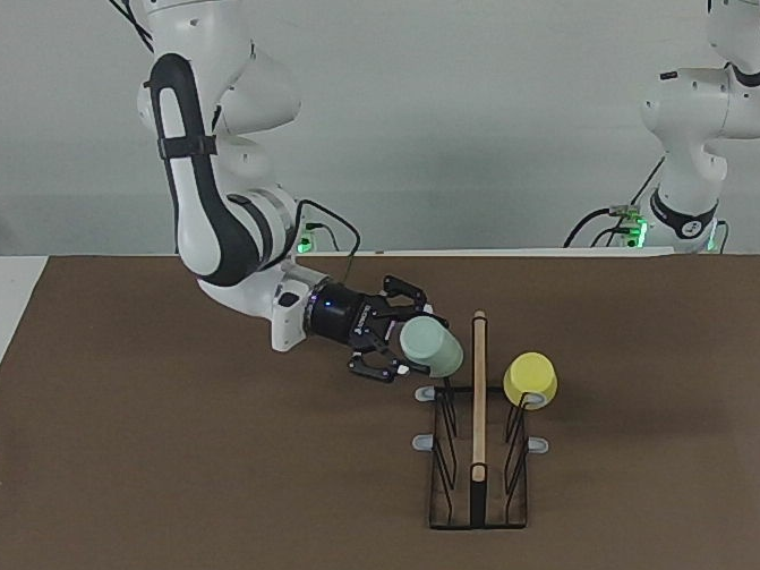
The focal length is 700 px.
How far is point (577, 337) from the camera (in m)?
1.142
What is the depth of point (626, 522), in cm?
95.5
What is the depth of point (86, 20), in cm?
148.7
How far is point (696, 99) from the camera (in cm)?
110.7
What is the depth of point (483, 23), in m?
1.535
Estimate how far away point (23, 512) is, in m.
0.942
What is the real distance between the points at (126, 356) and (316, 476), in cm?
39.1
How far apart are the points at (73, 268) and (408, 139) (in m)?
0.875
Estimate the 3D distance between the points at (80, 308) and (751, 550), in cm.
110.7
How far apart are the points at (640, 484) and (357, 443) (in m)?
0.413
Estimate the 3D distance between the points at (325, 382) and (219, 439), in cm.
17.7
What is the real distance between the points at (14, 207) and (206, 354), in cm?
118.3
